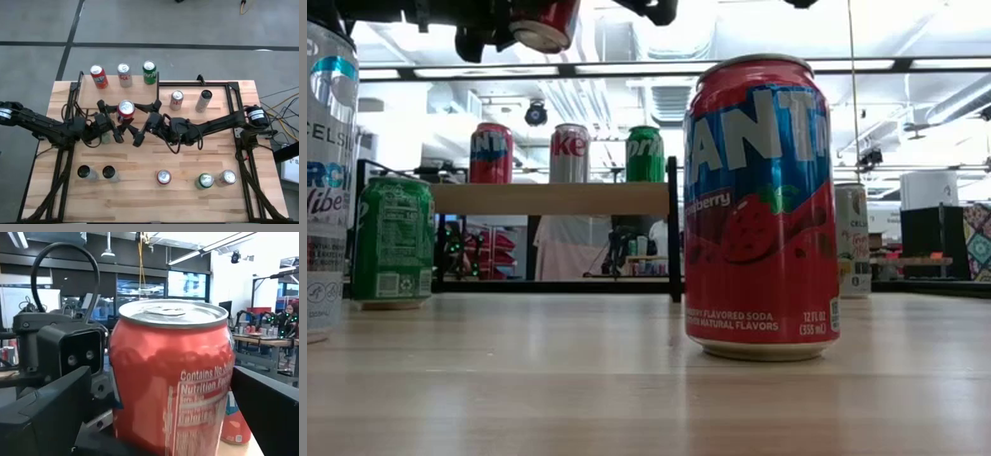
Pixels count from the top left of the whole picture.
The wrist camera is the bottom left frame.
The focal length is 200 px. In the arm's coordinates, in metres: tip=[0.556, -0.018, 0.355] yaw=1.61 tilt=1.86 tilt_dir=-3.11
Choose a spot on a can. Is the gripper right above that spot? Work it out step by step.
Can: pixel (170, 378)
Where the gripper would land: (166, 376)
Error right in the picture: about -0.001 m
Error up in the picture: about -0.025 m
Picture right, in the arm's axes = (cos(yaw), sin(yaw)) = (cos(1.61), sin(1.61)) = (-0.039, 0.999)
Picture up, in the arm's axes = (-sin(yaw), cos(yaw)) = (-0.999, -0.039)
Move = error right * picture right + error up * picture up = -0.001 * (-0.039, 0.999) + (-0.025) * (-0.999, -0.039) = (0.025, 0.000) m
Goal = tip + move = (0.556, -0.018) + (0.025, 0.000) = (0.581, -0.018) m
Distance to move = sqrt(0.025^2 + 0.000^2) = 0.025 m
Lined up (within 0.02 m)? 0.025 >= 0.02, so no
